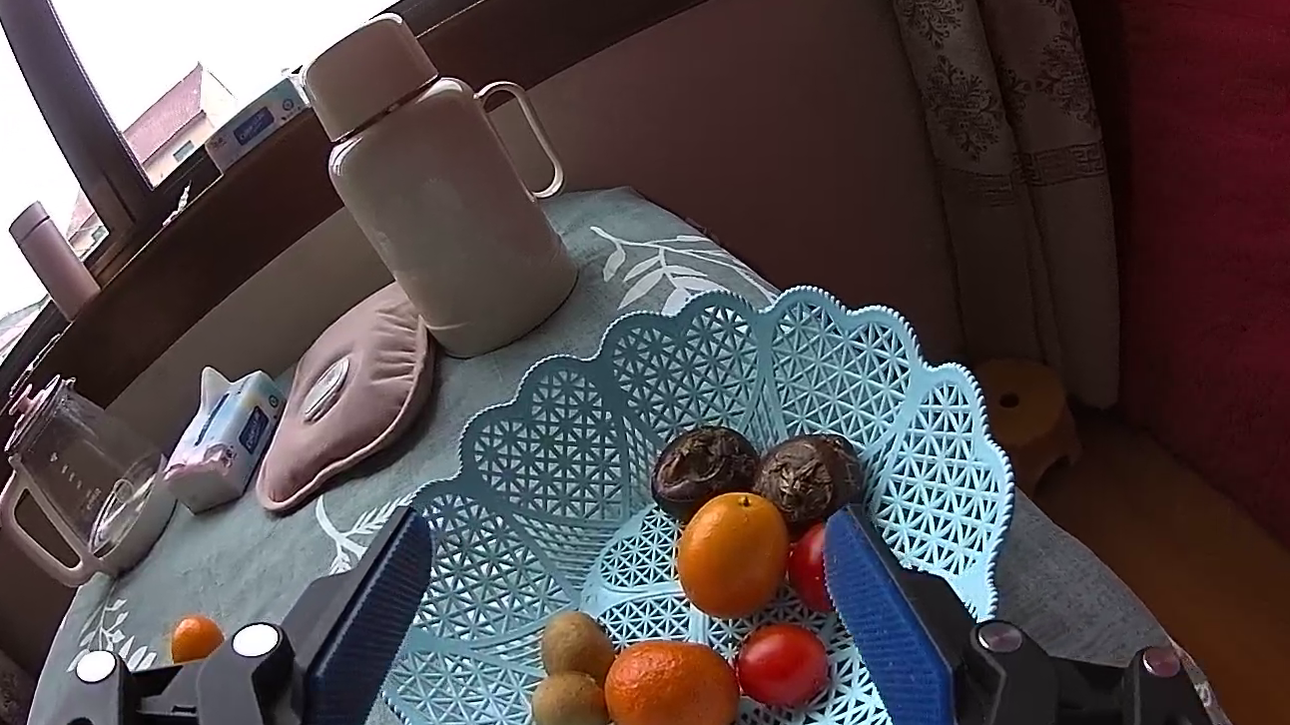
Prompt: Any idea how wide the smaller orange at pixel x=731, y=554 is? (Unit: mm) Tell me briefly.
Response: Something like 36 millimetres.

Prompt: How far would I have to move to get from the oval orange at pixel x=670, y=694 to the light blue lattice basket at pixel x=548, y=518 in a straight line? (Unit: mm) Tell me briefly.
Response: Around 118 millimetres, point to point.

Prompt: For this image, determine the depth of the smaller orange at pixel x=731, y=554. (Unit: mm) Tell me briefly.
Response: About 181 millimetres.

